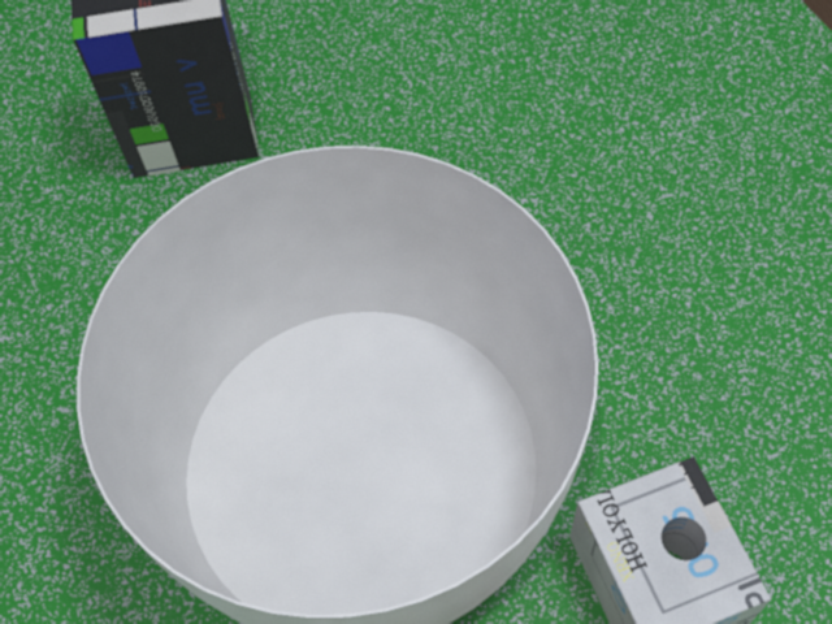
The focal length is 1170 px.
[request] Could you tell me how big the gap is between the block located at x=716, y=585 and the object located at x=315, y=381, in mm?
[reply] 9
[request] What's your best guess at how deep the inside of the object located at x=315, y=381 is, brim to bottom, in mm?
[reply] 127
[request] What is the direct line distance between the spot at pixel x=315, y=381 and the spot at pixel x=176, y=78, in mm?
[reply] 179
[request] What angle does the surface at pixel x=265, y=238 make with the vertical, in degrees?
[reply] 7
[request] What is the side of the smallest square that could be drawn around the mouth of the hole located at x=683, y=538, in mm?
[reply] 20
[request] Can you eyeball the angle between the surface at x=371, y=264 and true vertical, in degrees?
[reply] 12
